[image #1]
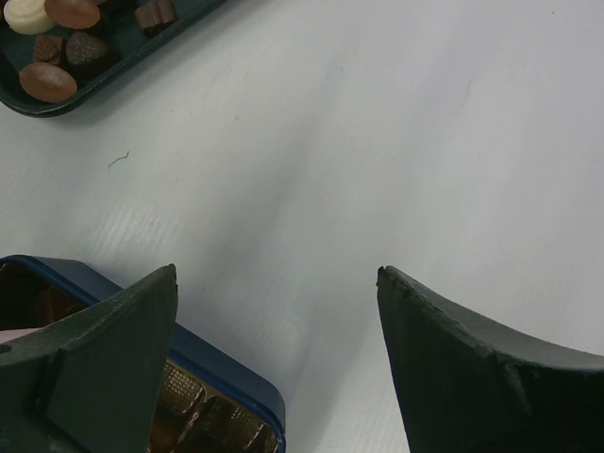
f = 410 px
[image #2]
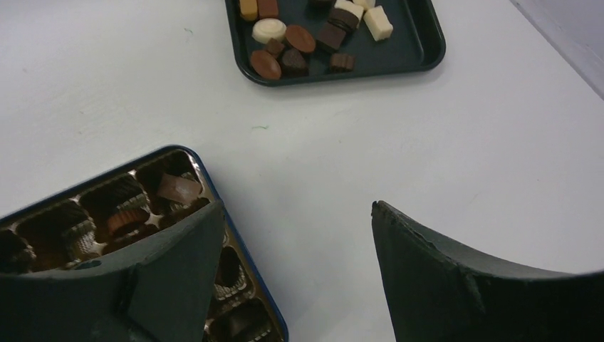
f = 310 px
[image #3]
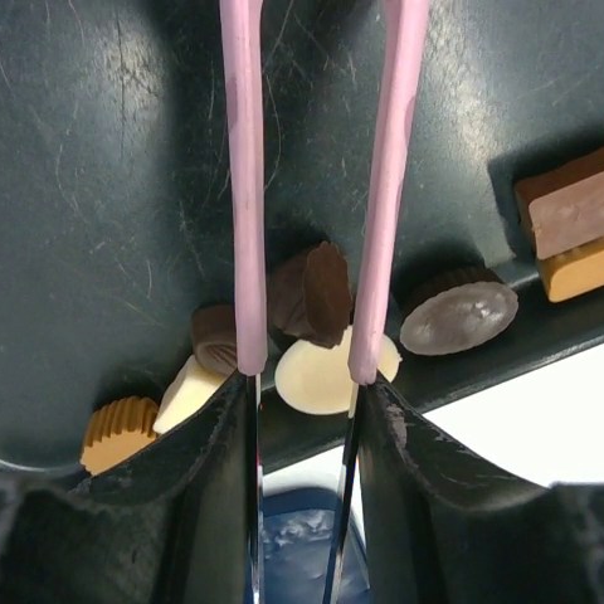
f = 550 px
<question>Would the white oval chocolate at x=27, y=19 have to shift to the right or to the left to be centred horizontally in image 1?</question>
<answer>right</answer>
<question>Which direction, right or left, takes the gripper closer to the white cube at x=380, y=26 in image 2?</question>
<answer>right</answer>
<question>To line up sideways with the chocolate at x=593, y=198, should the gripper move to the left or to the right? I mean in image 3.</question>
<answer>right</answer>
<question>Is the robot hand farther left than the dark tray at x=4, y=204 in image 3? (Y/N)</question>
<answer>N</answer>
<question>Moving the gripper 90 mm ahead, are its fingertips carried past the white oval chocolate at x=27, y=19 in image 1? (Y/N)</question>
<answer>N</answer>
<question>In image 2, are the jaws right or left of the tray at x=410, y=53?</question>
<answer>left</answer>
